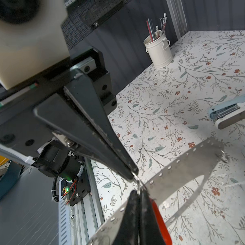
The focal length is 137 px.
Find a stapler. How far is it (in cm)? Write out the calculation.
Location: (237, 110)
Opposite edges: (232, 99), (241, 119)
Apparent size = sqrt((241 - 232)**2 + (119 - 99)**2) = 22 px
Physical size ~ 4.8 cm
Distance from the camera = focal length * physical size / apparent size = 137 * 4.8 / 22 = 29.9 cm
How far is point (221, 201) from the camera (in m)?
0.246
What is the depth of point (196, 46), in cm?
58.9
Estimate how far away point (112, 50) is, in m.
0.645
